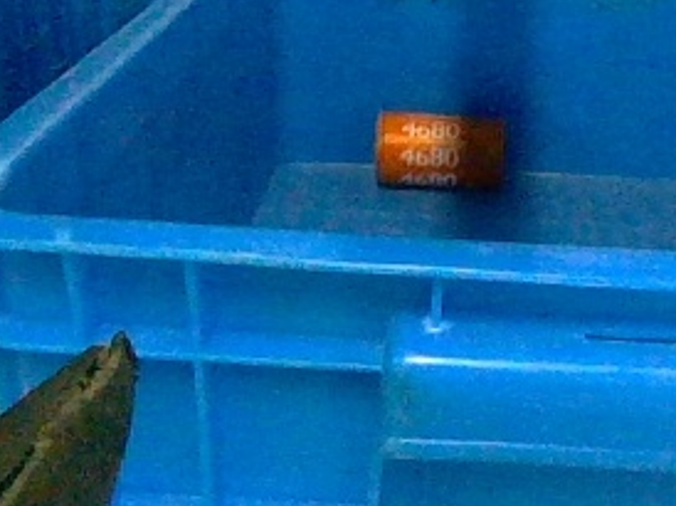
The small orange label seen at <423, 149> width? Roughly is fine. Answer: ~0.04 m.
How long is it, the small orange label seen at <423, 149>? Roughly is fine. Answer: ~0.08 m.
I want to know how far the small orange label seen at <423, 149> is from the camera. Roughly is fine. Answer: ~0.60 m.
